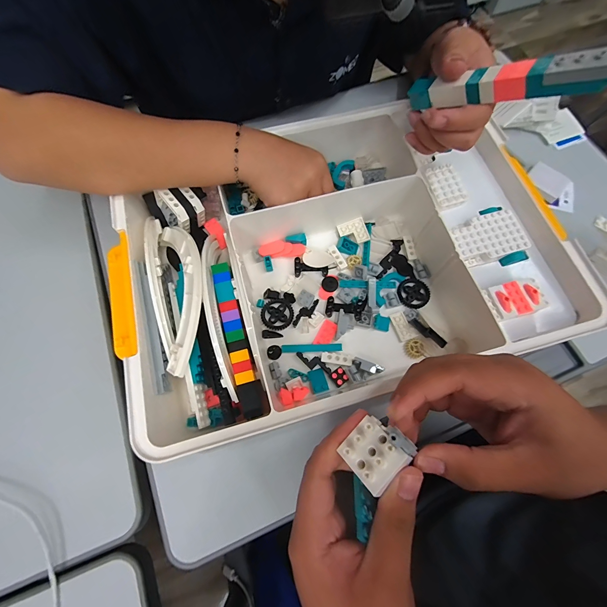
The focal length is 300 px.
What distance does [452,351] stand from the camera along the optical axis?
31.7cm

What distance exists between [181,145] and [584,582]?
0.450 m

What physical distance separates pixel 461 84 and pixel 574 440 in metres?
0.244

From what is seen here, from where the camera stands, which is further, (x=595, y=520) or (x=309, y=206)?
(x=309, y=206)

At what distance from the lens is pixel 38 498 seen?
0.279 metres

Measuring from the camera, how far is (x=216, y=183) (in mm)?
303

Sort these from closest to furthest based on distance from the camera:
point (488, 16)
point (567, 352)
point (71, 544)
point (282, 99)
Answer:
point (71, 544) → point (567, 352) → point (282, 99) → point (488, 16)

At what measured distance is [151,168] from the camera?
286 millimetres

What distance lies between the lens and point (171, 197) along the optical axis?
31.4cm

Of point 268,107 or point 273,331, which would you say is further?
point 268,107

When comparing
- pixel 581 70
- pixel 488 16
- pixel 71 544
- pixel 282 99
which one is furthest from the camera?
pixel 488 16

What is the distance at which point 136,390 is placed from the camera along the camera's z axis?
239 millimetres

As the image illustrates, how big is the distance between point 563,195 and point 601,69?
0.961ft

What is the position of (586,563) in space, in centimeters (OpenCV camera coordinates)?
(19.6, 18.0, 20.8)

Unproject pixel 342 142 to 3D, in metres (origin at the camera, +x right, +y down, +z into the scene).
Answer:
(0.048, -0.195, 0.363)

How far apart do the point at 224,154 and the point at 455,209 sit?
0.243 metres

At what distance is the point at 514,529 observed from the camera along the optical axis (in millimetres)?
258

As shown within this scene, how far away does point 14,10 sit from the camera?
239 millimetres

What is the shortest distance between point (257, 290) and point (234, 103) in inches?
9.36

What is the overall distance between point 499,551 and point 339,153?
0.427 m

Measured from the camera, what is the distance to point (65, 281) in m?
0.414

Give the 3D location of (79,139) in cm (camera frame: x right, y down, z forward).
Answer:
(-19.2, -14.1, 25.8)

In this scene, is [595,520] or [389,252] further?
[389,252]
